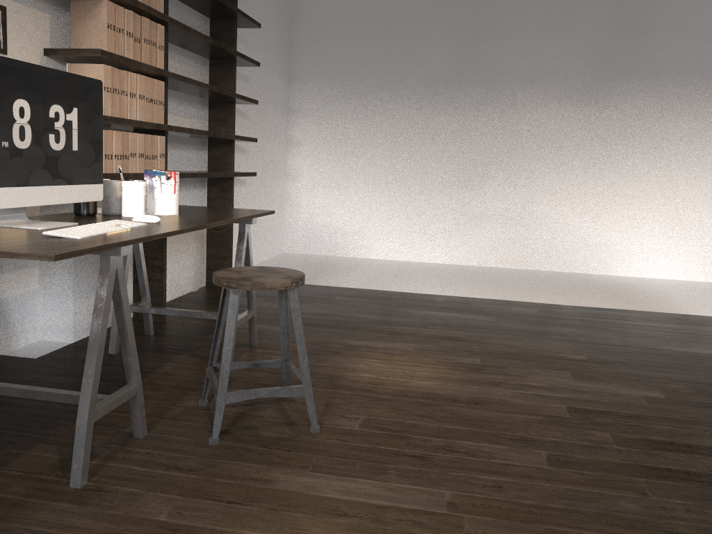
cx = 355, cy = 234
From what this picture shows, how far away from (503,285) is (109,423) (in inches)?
139

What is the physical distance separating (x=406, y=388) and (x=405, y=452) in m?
0.57

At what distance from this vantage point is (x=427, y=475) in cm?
183

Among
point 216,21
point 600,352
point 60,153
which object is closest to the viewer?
point 60,153

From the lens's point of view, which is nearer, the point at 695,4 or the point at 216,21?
the point at 216,21

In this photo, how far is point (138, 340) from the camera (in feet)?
9.96

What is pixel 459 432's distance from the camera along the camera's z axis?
6.98 ft

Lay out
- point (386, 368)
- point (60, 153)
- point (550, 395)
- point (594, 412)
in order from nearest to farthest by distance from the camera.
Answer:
point (60, 153), point (594, 412), point (550, 395), point (386, 368)

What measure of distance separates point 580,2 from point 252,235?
3580 mm

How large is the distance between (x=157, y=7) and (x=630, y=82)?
13.8ft

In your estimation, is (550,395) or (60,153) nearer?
(60,153)

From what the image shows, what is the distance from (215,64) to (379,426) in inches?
118

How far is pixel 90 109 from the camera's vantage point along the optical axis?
2.23 meters

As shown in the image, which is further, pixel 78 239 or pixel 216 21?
pixel 216 21

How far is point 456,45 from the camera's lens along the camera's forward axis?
5737 millimetres

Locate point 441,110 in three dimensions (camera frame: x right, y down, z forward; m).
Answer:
(0.81, -1.17, 5.82)

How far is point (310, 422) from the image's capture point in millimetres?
2160

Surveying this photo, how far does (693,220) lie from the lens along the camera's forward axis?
5510mm

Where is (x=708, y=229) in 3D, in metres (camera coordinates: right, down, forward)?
(3.14, -0.04, 5.50)

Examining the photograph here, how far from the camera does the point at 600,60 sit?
552cm

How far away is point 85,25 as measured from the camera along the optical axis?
267 centimetres

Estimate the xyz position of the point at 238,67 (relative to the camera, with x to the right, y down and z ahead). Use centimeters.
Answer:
(-91, -130, 477)

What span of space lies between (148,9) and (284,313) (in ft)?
5.49
